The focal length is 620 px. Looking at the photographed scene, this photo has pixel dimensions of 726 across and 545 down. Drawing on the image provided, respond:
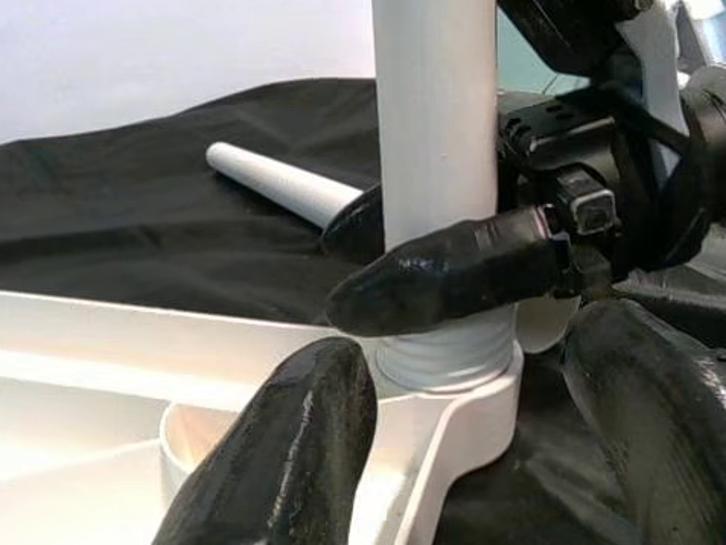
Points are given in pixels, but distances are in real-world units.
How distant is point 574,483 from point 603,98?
12.0 cm

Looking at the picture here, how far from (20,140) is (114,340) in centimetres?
35.6

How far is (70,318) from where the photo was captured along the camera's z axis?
24.2 cm

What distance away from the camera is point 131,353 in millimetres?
239

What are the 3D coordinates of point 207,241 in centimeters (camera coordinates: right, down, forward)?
(-8.9, -1.8, 36.6)

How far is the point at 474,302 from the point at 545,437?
0.068m

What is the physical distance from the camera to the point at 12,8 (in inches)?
21.28

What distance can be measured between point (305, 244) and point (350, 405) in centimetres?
27.2

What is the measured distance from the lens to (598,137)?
6.93 inches

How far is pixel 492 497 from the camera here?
7.44 inches

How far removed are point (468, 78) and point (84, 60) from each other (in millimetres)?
531

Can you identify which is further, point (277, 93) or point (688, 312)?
point (277, 93)

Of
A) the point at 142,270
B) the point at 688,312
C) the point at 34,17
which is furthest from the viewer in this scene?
the point at 34,17

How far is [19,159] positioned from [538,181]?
1.445 feet

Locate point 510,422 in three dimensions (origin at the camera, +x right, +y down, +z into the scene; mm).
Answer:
(49, 49, 199)

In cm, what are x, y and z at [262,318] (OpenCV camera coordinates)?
(-4.5, 2.1, 28.6)

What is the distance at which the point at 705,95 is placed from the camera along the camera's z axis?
0.190 meters

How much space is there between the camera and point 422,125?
17.2cm

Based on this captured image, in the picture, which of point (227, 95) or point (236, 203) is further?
point (227, 95)

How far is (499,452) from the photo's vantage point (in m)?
0.201

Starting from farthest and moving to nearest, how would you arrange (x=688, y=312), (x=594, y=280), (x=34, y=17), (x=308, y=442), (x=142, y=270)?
(x=34, y=17) > (x=142, y=270) > (x=688, y=312) > (x=594, y=280) > (x=308, y=442)

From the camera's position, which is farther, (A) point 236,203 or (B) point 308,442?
(A) point 236,203

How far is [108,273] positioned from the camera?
1.121 ft
